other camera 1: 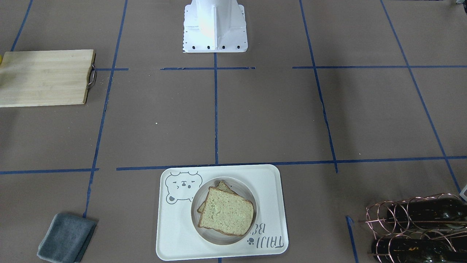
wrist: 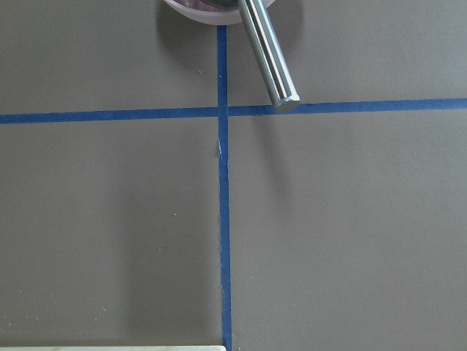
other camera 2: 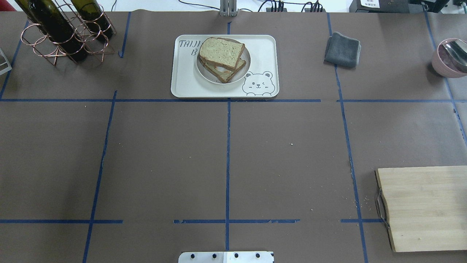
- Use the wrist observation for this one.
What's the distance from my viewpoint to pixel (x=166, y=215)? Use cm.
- approximately 34.8 cm
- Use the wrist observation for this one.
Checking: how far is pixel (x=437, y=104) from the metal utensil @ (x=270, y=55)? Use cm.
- approximately 20.0 cm
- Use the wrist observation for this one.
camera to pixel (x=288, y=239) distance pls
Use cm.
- approximately 33.9 cm
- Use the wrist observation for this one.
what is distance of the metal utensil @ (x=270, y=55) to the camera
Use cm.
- approximately 23.3 cm
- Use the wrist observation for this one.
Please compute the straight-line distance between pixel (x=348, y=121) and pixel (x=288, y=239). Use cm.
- approximately 13.2 cm
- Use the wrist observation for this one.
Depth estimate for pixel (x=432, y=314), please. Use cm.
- approximately 32.9 cm
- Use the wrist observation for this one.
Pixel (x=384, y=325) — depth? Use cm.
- approximately 33.2 cm
